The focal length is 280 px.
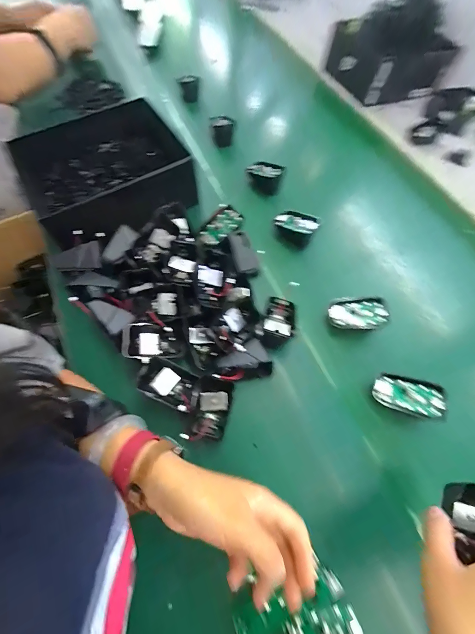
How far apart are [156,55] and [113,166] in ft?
1.849

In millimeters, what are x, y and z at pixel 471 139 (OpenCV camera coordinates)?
(505, -384, 604)

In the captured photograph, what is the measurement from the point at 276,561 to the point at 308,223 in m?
0.407

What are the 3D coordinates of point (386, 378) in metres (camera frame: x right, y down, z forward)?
(0.187, 0.077, 0.351)

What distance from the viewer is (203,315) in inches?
13.73

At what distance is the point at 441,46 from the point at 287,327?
2.478 feet

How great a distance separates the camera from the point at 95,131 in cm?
47.8

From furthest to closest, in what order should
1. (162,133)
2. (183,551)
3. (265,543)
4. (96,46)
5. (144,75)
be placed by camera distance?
(144,75), (96,46), (162,133), (183,551), (265,543)

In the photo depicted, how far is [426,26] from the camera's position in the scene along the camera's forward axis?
23.02 inches

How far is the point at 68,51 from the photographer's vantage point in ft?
2.111

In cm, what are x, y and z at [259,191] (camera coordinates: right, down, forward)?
(4.2, -24.0, 53.3)

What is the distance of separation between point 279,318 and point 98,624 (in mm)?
309

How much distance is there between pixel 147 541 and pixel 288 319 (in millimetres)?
413

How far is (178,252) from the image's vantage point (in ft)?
1.239

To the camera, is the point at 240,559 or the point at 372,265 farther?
the point at 372,265

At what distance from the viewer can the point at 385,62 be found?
57.6 cm

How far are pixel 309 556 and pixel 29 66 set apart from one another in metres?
0.857

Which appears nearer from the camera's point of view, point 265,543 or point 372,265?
point 265,543

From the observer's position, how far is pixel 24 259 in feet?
2.066

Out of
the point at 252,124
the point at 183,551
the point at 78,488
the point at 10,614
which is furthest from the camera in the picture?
the point at 252,124

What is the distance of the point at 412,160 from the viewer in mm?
581

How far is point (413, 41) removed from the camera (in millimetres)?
604

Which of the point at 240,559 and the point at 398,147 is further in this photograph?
the point at 398,147
